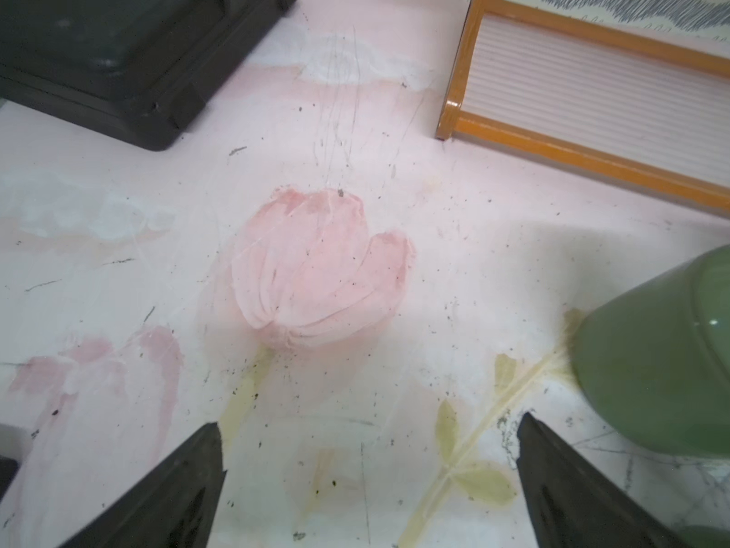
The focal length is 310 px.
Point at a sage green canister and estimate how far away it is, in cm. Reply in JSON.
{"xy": [696, 355], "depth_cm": 11.5}
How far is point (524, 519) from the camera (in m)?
0.143
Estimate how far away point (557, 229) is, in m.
0.217
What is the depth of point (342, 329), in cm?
17.4
